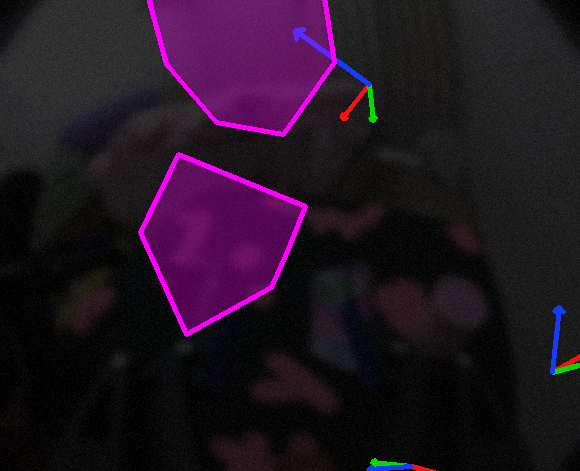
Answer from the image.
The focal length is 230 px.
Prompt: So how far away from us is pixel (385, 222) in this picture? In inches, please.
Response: 13.2

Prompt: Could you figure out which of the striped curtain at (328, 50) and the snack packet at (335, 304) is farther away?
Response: striped curtain

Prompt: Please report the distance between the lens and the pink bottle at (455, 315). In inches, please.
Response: 5.0

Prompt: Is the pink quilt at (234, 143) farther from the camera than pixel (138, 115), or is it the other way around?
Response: pixel (138, 115)

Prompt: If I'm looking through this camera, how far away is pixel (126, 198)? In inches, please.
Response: 41.2

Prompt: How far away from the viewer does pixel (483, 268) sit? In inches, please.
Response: 9.4

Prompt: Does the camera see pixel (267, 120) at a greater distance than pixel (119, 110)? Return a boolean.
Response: false

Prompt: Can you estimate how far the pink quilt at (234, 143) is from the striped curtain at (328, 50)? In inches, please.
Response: 75.8

